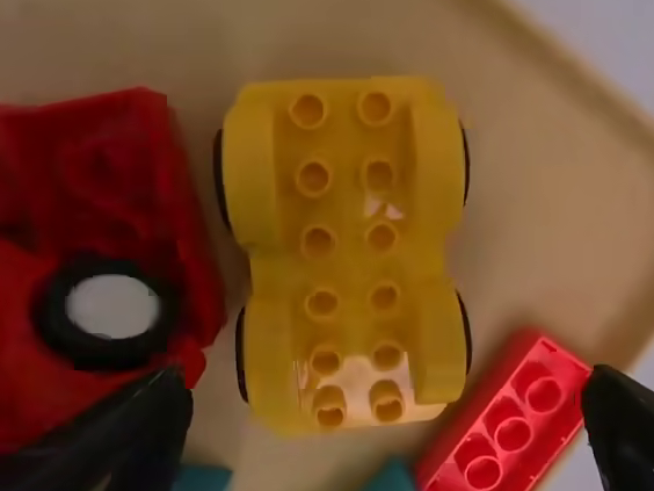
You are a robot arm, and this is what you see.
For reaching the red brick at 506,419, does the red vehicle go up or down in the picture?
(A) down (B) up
A
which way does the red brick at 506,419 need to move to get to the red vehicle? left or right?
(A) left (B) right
A
